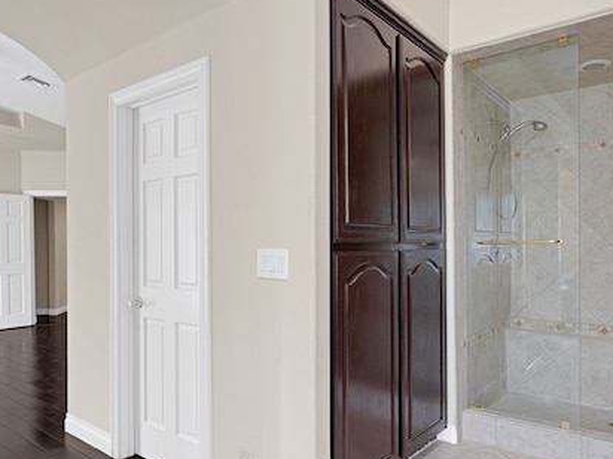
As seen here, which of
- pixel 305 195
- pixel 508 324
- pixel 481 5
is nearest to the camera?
pixel 305 195

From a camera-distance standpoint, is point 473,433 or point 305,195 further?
point 473,433

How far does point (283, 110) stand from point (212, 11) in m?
0.70

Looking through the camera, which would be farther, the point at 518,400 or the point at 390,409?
the point at 518,400

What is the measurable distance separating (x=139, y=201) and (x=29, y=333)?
5138 millimetres

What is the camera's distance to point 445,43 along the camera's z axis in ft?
9.46

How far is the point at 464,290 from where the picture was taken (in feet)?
9.97

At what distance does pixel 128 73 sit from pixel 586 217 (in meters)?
3.28

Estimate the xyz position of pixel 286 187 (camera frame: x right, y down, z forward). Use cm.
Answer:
(-8, -17, 192)

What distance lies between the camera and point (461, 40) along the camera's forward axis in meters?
2.89

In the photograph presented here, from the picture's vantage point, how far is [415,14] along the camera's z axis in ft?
8.38

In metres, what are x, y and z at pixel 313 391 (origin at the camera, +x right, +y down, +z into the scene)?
(0.03, 0.64, 1.82)

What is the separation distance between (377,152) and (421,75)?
0.72 meters

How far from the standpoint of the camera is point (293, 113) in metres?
1.90

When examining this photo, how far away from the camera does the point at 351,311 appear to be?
2.07m

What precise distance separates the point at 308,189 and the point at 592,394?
9.22ft

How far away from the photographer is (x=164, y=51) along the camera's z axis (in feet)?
8.23

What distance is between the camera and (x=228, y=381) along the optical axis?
6.93 ft

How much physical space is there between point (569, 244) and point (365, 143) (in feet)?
6.10

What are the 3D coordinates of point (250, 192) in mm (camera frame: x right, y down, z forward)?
(-239, -157, 2045)

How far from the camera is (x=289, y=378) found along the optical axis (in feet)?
6.22

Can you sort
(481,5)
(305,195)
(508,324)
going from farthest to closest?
(508,324) → (481,5) → (305,195)

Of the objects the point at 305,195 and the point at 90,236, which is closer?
the point at 305,195
